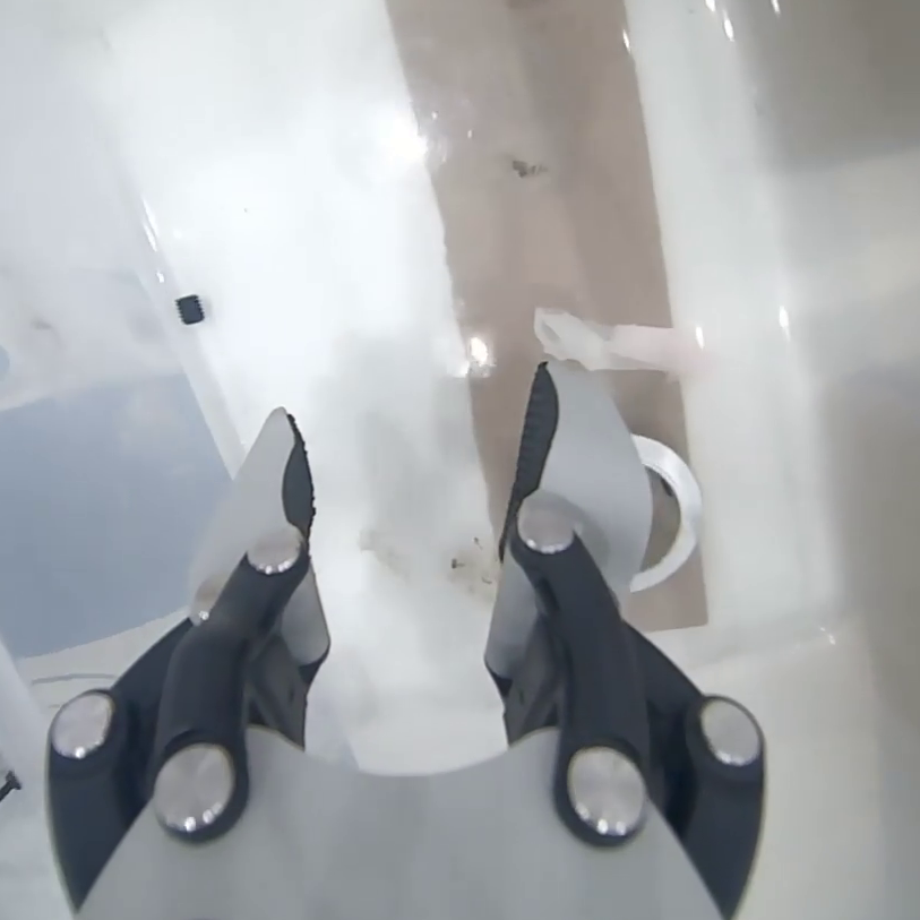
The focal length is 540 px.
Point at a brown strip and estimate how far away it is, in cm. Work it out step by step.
Pixel: (529, 130)
Edge pixels: (442, 216), (649, 173)
Apparent size = √((649 − 442)² + (216 − 173)²) = 211 px
Real size ≈ 5.6 cm
Depth = focal length × real size ÷ apparent size = 540 × 5.6 ÷ 211 = 14.3 cm
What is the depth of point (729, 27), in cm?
13.0
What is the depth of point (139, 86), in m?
0.15
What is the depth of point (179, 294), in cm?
16.9
